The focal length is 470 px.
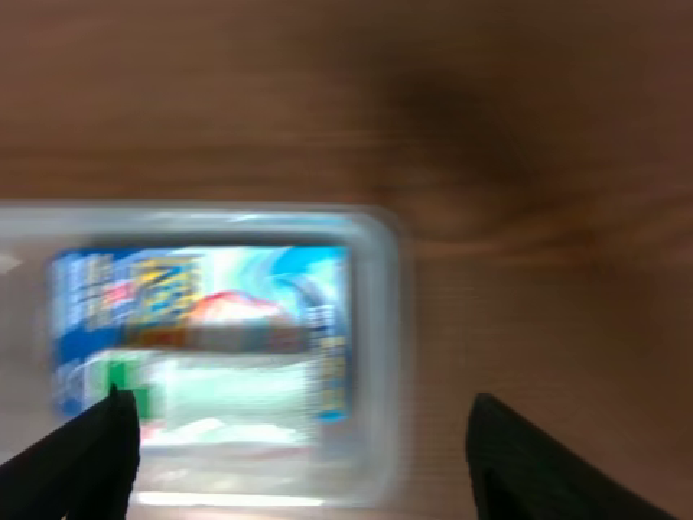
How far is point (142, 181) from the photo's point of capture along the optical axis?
30.1 centimetres

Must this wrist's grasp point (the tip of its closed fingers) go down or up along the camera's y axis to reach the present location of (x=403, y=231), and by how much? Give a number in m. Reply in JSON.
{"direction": "up", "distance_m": 0.053}

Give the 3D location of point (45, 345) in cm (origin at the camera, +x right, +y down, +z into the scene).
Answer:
(-20.0, 5.7, 29.3)

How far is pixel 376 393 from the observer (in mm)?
304

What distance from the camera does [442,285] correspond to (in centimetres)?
31.0

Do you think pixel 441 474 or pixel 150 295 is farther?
pixel 441 474

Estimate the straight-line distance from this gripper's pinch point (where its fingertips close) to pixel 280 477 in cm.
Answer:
23.2

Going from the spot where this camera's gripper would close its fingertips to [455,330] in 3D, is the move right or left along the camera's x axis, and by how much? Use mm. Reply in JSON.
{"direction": "right", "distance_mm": 78}

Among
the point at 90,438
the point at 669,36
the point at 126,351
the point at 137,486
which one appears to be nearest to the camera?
the point at 90,438

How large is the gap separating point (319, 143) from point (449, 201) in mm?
93

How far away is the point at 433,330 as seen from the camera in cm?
30.8

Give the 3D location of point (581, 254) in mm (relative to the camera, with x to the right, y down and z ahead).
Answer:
(150, -3, 316)

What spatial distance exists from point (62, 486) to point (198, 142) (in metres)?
0.271

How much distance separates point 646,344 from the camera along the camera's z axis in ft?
1.036

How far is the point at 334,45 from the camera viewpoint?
31.3 centimetres

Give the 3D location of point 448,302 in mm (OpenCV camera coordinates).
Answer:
(65, 27, 309)

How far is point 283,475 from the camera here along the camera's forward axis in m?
0.298

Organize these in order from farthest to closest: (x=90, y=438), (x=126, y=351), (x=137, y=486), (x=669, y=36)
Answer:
(x=669, y=36) → (x=137, y=486) → (x=126, y=351) → (x=90, y=438)

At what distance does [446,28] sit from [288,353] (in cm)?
23.7

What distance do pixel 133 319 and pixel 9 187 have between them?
0.139 metres

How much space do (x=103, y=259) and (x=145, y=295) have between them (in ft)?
0.110

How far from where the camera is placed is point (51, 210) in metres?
0.297

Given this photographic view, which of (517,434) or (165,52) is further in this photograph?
(165,52)

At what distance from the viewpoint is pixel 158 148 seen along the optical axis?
0.993 feet

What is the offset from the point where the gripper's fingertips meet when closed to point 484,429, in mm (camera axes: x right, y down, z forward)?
(35, -3, -5)

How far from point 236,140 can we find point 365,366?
6.71 inches

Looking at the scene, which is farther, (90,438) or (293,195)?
(293,195)
